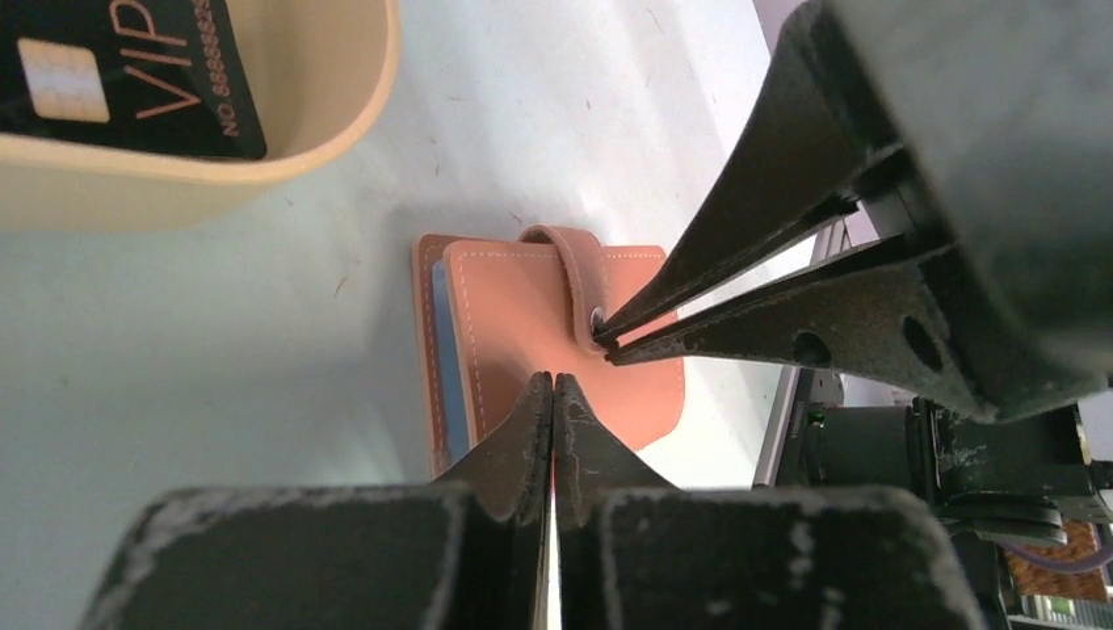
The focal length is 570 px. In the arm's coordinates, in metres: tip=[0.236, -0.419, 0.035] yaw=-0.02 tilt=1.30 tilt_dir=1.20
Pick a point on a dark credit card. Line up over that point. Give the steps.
Dark credit card: at (121, 68)
Where the gripper would land: (553, 383)
Error right in the image ≈ -0.100 m
Error up in the image ≈ 0.040 m
Image right, in the arm's axes = (cos(yaw), sin(yaw)) = (cos(-0.02), sin(-0.02)) = (1.000, -0.020)
Image up, in the arm's axes = (-sin(yaw), cos(yaw)) = (0.020, 1.000)
Move = error right × image right + error up × image up = -0.100 × (1.000, -0.020) + 0.040 × (0.020, 1.000) = (-0.099, 0.042) m
Goal = tip + move = (0.236, -0.419) + (-0.099, 0.042) = (0.137, -0.377) m
Length of the move = √((-0.099)² + 0.042²) = 0.108 m
Lined up before the move (within 0.02 m)? 0.108 ≥ 0.02, so no
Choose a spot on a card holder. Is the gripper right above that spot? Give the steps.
Card holder: at (508, 295)
Where the gripper would land: (553, 383)
Error right in the image ≈ -0.011 m
Error up in the image ≈ 0.023 m
Image right, in the arm's axes = (cos(yaw), sin(yaw)) = (cos(-0.02), sin(-0.02)) = (1.000, -0.020)
Image up, in the arm's axes = (-sin(yaw), cos(yaw)) = (0.020, 1.000)
Move = error right × image right + error up × image up = -0.011 × (1.000, -0.020) + 0.023 × (0.020, 1.000) = (-0.011, 0.023) m
Goal = tip + move = (0.236, -0.419) + (-0.011, 0.023) = (0.225, -0.396) m
Length of the move = √((-0.011)² + 0.023²) = 0.025 m
Lined up (within 0.02 m)? 0.025 ≥ 0.02, so no
